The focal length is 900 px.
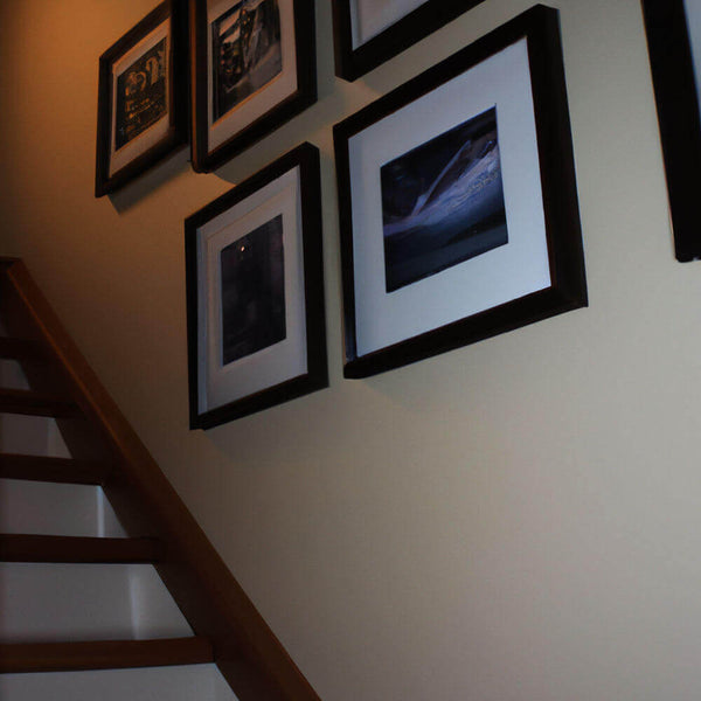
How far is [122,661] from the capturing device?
1.69 m

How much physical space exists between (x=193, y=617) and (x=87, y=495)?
0.52 meters

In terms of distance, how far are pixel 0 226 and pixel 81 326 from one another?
0.82 metres

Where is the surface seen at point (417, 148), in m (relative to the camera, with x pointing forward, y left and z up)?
(1.53, -0.11, 0.34)

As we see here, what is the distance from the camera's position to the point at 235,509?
189 cm

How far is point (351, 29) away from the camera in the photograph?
1704 mm

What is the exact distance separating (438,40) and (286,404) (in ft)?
2.42

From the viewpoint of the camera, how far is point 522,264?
1.32 metres

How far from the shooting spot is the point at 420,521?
1457mm

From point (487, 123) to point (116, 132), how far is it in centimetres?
144

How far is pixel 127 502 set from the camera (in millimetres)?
2197

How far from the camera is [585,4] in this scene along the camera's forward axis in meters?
1.33

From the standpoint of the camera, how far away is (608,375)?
3.96 feet

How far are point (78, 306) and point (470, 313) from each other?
1591mm

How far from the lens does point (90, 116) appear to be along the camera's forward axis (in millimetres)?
2729

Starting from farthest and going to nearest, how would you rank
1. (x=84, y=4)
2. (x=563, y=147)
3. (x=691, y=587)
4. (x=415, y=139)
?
1. (x=84, y=4)
2. (x=415, y=139)
3. (x=563, y=147)
4. (x=691, y=587)

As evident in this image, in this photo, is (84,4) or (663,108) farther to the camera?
(84,4)

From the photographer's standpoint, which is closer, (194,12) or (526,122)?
(526,122)

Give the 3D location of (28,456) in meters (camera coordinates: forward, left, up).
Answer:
(2.19, 0.78, -0.26)

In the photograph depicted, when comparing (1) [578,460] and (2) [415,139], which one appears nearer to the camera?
(1) [578,460]

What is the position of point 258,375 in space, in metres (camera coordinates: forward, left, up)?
(1.83, 0.19, -0.05)

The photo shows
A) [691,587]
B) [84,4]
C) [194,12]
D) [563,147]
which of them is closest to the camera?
[691,587]

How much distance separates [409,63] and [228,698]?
49.8 inches
